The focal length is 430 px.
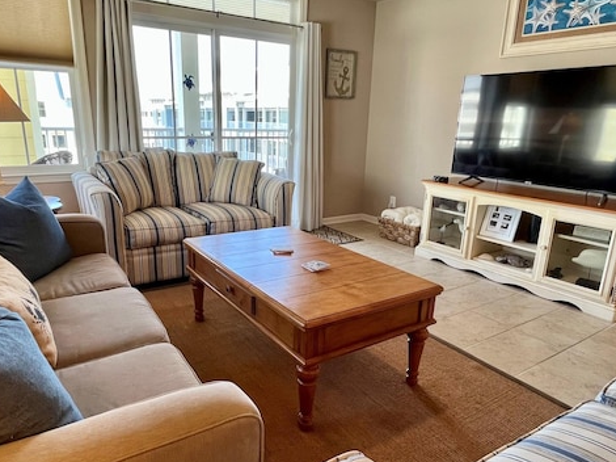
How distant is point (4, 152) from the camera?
3.20m

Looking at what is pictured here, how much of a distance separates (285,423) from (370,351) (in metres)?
0.74

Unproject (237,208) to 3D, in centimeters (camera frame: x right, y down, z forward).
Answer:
(-55, -17, 332)

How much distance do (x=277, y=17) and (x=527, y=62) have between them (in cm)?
232

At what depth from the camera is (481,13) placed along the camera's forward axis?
3.79 metres

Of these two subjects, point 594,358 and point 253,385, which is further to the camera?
point 594,358

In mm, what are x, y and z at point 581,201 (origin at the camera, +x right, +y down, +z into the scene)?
(1925, -202, 3117)

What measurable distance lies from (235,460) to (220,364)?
1.31 m

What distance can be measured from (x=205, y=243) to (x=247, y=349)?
62cm

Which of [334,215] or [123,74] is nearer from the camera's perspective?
[123,74]

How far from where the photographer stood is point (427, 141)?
440 cm

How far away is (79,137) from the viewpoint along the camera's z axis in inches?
135

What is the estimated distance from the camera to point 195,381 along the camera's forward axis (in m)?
1.19

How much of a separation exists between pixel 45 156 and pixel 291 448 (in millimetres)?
3055

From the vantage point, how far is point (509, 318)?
108 inches

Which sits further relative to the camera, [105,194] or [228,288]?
[105,194]

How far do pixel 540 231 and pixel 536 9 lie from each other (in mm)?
1731

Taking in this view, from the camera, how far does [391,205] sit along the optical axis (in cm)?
483

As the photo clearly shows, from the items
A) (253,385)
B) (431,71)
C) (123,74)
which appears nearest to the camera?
(253,385)

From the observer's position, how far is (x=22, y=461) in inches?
25.4

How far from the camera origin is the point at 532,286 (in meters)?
3.12

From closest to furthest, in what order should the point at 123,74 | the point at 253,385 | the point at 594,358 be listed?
1. the point at 253,385
2. the point at 594,358
3. the point at 123,74

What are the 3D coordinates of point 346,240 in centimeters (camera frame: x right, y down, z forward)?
(38, 11, 434)
